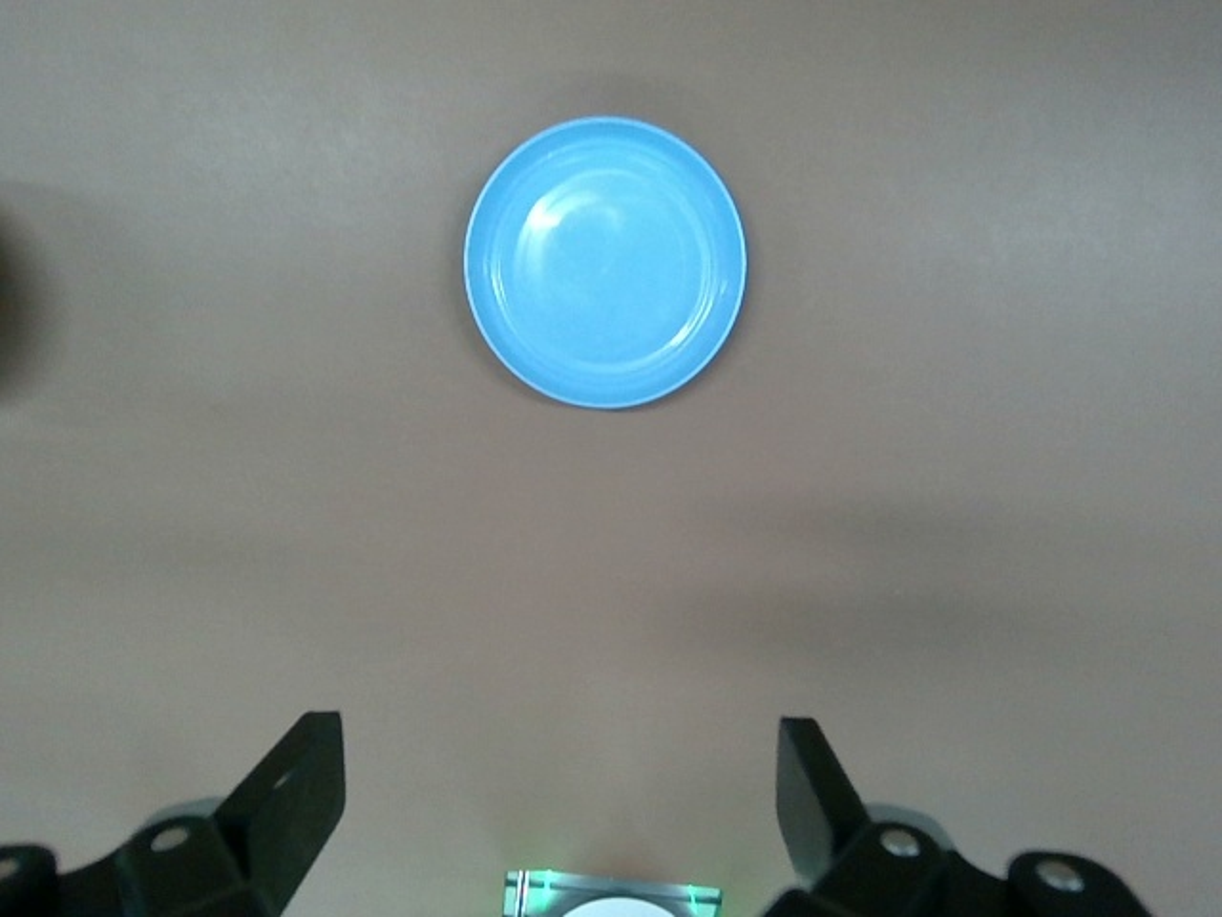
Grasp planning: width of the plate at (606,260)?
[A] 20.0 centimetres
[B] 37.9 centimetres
A
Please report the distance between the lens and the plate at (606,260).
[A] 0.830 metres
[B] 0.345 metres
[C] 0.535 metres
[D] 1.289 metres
C
